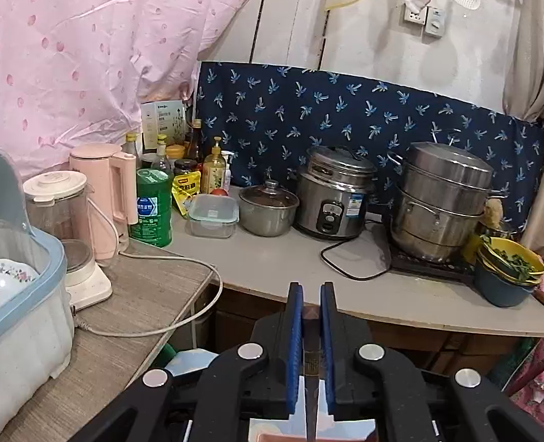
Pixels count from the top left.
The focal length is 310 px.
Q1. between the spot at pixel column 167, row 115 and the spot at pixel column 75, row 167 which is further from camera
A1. the spot at pixel column 167, row 115

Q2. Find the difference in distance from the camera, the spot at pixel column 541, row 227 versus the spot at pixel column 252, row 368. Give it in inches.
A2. approx. 31.7 inches

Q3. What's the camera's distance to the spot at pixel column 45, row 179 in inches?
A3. approx. 18.2 inches

